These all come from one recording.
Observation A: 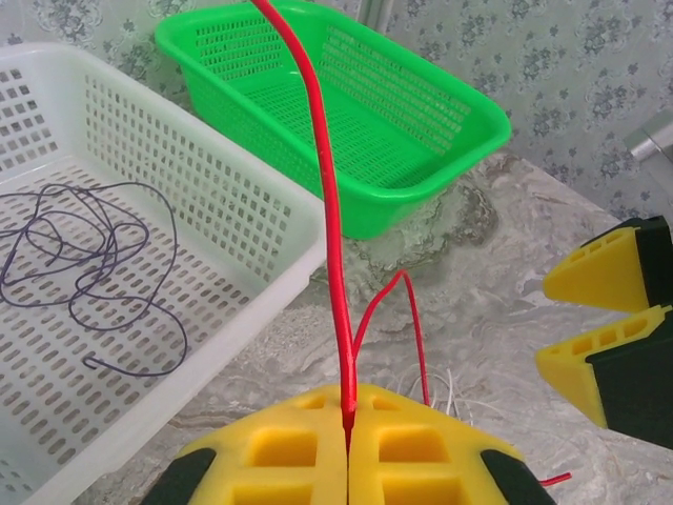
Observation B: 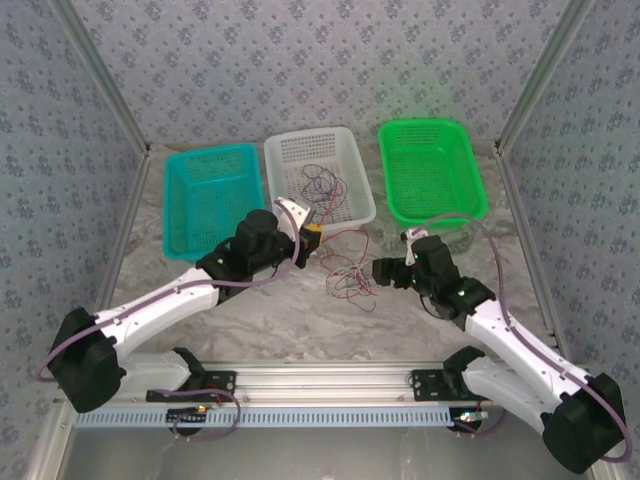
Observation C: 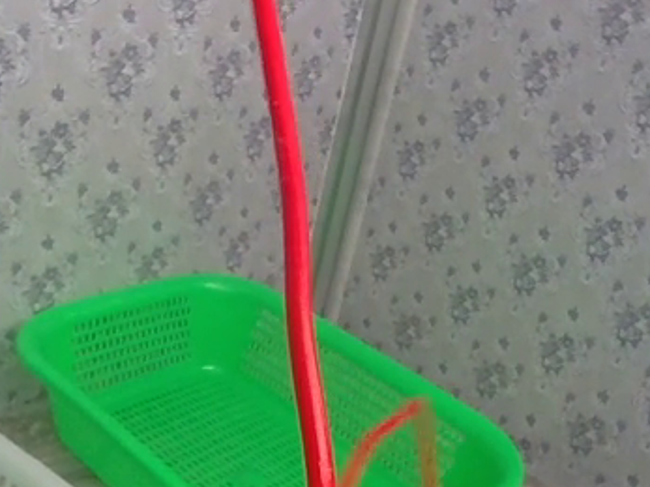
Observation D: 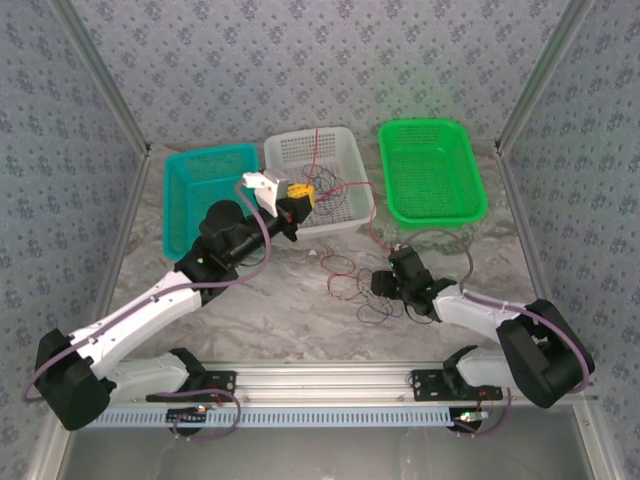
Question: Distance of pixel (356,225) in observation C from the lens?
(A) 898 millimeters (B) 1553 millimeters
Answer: (A)

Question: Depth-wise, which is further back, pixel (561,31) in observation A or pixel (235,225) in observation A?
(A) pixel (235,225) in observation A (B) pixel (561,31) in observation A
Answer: (B)

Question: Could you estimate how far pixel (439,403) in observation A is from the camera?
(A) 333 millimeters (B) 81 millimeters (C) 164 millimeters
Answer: (A)

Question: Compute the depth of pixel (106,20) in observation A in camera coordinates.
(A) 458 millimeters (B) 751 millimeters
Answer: (A)

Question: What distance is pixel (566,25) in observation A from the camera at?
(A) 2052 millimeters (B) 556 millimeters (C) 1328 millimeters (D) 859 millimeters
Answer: (B)

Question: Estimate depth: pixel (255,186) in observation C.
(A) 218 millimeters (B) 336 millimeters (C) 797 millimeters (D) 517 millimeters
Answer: (C)

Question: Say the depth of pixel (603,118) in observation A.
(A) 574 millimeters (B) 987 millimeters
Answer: (A)

